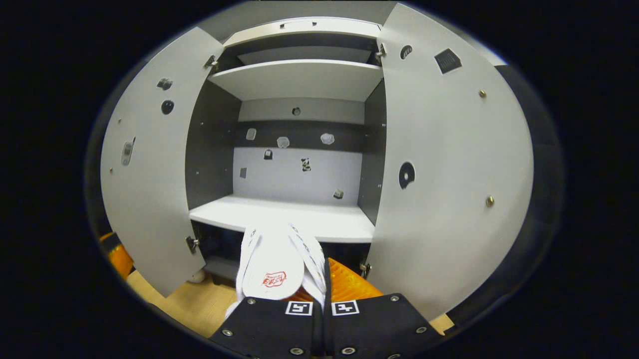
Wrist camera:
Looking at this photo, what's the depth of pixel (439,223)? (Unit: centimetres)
12.5 centimetres
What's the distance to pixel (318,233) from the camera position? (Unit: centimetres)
32.0 centimetres
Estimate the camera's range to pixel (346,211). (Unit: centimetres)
49.0 centimetres
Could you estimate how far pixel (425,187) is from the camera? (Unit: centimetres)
15.8 centimetres
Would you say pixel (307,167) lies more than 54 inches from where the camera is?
Nope
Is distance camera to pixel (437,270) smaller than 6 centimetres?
Nope
